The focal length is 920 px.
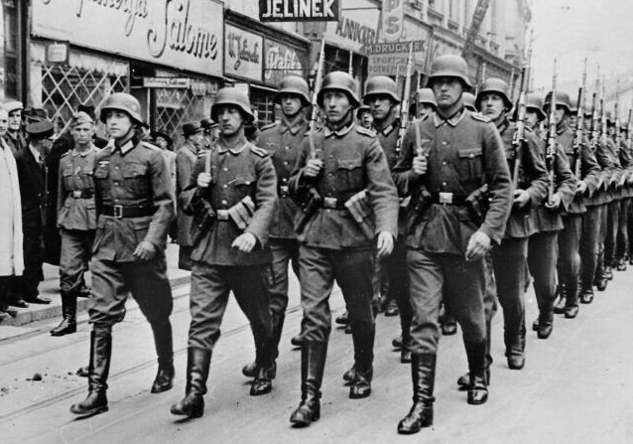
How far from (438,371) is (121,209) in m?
2.73

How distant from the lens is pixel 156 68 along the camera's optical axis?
16538 millimetres

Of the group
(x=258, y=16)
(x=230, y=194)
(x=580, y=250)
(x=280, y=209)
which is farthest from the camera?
(x=258, y=16)

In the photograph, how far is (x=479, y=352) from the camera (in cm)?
614

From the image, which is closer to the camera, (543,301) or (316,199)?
(316,199)

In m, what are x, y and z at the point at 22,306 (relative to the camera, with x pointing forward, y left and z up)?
(9.35, 2.99, -0.86)

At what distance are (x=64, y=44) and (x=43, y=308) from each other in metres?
4.71

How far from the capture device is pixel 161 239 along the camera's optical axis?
607 centimetres

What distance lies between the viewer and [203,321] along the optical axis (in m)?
5.85

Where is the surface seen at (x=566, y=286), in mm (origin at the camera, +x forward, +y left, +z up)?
(9652, -2632, -680)

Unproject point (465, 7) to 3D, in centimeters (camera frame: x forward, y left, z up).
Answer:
(3830, -626, 898)

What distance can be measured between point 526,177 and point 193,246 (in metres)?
2.96

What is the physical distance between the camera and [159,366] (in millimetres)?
6478

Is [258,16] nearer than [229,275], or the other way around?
[229,275]

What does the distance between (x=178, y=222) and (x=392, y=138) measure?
7.12ft

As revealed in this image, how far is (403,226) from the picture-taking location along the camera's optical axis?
273 inches

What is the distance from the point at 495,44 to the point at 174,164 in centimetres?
3352

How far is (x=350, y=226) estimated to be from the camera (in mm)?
6002

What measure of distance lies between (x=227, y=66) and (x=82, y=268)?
11.3m

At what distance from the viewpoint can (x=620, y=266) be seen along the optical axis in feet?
45.2

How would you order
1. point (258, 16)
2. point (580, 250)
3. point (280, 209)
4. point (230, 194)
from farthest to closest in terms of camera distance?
point (258, 16)
point (580, 250)
point (280, 209)
point (230, 194)

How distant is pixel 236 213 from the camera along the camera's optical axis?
19.6ft
